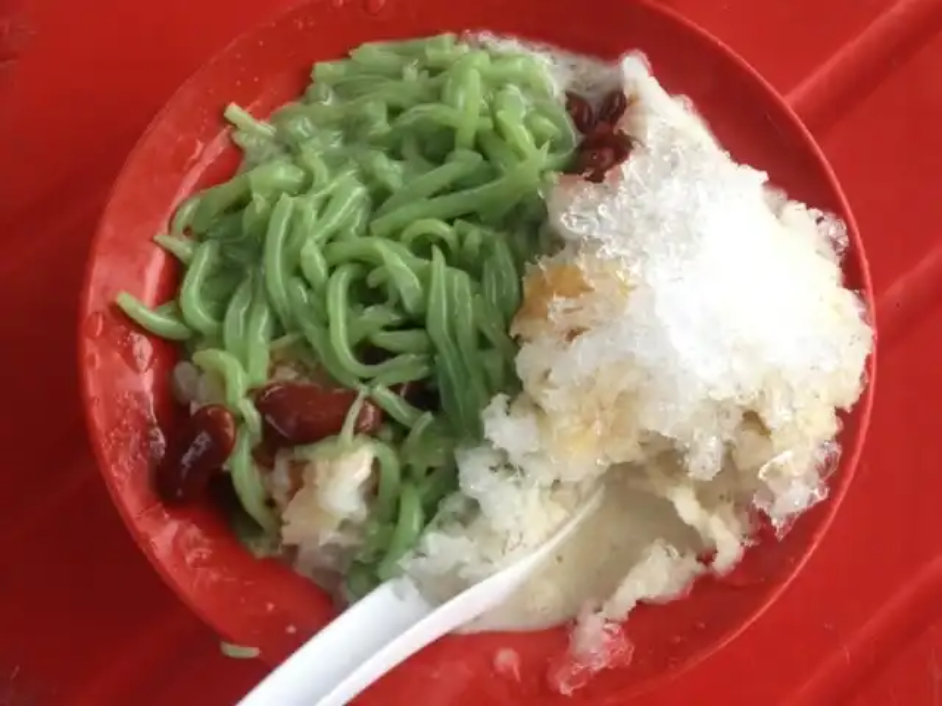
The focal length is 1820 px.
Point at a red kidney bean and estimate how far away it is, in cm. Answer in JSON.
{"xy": [309, 412], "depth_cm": 29.0}
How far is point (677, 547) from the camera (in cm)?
29.8
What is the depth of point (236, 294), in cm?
30.3
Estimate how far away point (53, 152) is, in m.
0.338
